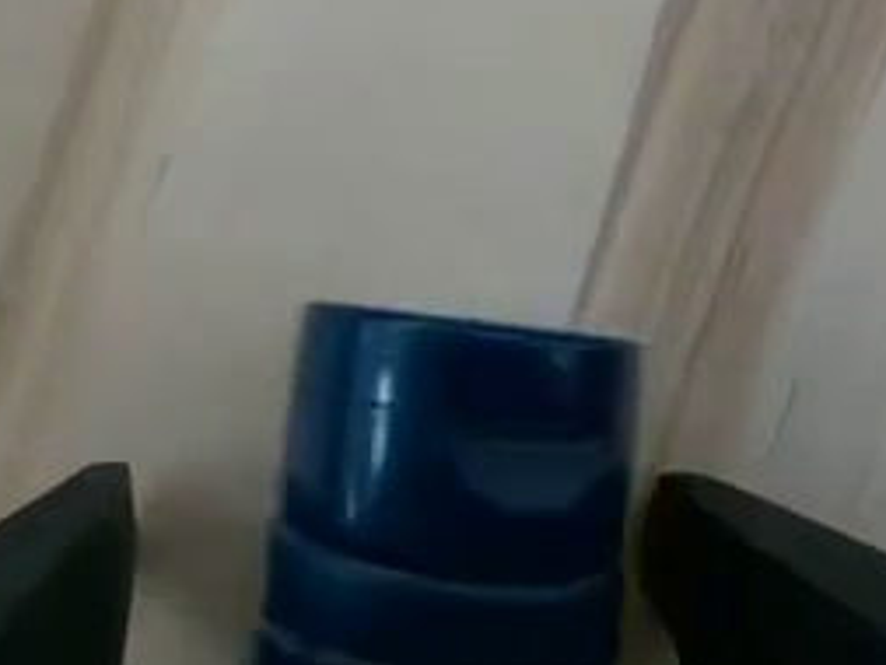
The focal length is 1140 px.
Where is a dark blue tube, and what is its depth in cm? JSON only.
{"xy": [446, 596], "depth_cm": 8.8}
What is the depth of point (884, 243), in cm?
10.0
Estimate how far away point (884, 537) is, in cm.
9.8
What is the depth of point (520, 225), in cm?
10.2
